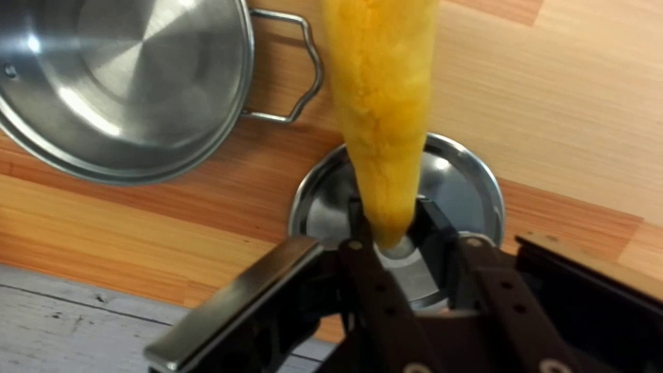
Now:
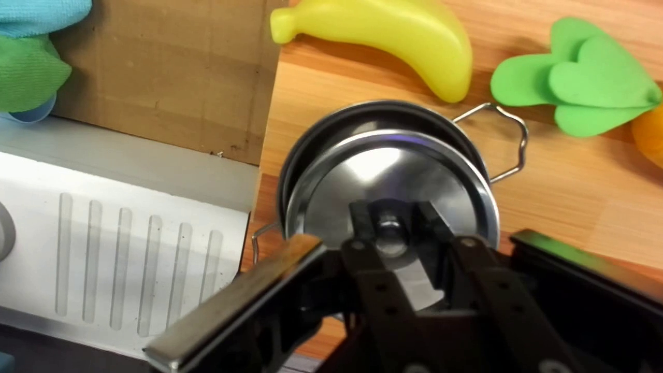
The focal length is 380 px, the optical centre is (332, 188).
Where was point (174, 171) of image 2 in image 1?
out of view
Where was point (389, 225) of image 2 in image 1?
moved
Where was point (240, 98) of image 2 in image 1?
out of view
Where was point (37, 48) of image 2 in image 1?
out of view
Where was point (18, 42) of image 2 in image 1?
out of view
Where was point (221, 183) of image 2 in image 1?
out of view
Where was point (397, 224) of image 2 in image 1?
moved
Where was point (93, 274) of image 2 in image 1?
out of view
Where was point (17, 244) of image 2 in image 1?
out of view
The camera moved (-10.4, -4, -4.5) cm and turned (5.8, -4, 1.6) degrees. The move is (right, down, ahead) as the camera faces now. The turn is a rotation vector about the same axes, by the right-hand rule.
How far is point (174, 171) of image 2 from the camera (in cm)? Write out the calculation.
Same point in image 1: out of view, so can't triangulate
Depth by eye ~ 27.5 cm
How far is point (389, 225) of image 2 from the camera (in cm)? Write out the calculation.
Same point in image 1: it moved, so can't triangulate
Depth by eye ~ 16.0 cm
